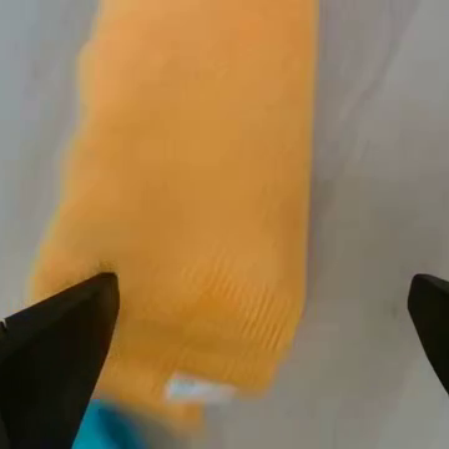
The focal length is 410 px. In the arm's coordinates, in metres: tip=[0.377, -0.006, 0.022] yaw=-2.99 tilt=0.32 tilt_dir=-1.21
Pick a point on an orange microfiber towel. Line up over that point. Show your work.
Orange microfiber towel: at (182, 213)
Going straight down, the gripper lands at: (259, 288)
Offset right in the image ≈ -0.024 m
Offset up in the image ≈ 0.023 m
Image right, in the arm's axes = (cos(yaw), sin(yaw)) = (cos(-2.99), sin(-2.99)) = (-0.989, -0.151)
Image up, in the arm's axes = (-sin(yaw), cos(yaw)) = (0.151, -0.989)
Move = offset right × image right + offset up × image up = -0.024 × (-0.989, -0.151) + 0.023 × (0.151, -0.989) = (0.027, -0.019) m
Target = tip + move = (0.377, -0.006) + (0.027, -0.019) = (0.404, -0.025) m
Distance to move = √(0.027² + (-0.019)²) = 0.033 m
Lined up to begin with (within 0.02 m)? 0.033 ≥ 0.02, so no
